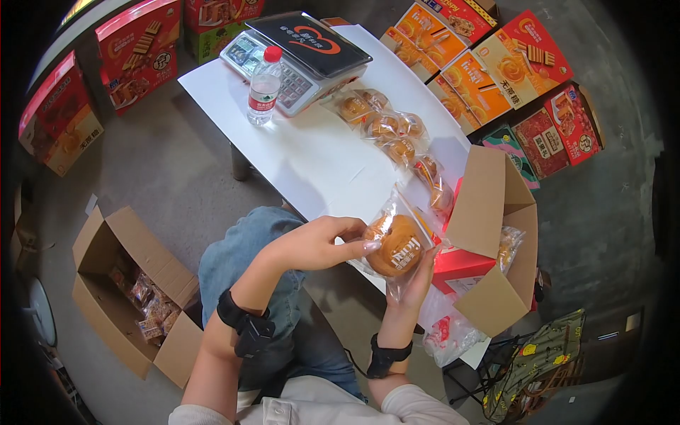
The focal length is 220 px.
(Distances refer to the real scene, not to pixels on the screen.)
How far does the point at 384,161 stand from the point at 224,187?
0.64m

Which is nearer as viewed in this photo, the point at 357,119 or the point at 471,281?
the point at 471,281

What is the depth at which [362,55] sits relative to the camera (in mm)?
547

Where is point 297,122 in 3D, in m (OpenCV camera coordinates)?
(-0.103, -0.215, 0.515)

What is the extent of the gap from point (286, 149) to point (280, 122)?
80 mm

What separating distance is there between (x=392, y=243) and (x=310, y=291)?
2.364 ft

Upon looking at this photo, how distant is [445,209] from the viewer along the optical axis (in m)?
0.59

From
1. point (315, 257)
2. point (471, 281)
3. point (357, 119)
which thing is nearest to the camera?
point (315, 257)

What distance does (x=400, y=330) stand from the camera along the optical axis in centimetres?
29.1

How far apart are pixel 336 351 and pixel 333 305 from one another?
483 millimetres

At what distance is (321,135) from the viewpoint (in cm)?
53.4

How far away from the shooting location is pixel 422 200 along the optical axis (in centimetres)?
59.6

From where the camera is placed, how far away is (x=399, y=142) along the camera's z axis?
22.24 inches

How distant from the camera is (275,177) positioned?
0.45m

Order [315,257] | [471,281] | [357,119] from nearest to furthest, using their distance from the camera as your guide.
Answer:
[315,257]
[471,281]
[357,119]

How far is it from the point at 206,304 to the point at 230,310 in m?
0.11

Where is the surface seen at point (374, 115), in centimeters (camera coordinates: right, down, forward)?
(10.4, -26.2, 58.2)

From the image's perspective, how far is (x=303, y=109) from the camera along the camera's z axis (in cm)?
49.5

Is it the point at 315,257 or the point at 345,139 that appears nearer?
the point at 315,257

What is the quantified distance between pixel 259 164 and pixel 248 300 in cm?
30.4

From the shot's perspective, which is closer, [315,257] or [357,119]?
[315,257]

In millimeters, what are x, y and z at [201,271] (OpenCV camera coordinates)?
(-215, 101, 283)

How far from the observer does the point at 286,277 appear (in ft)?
1.00
